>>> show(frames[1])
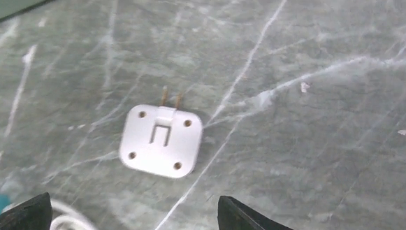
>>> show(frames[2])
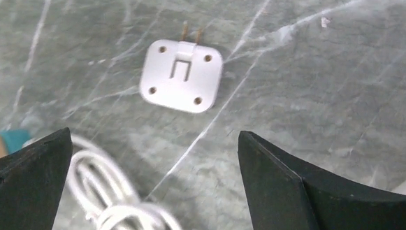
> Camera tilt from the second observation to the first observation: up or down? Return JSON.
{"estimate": "up"}
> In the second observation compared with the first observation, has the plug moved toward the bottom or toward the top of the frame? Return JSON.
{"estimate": "toward the top"}
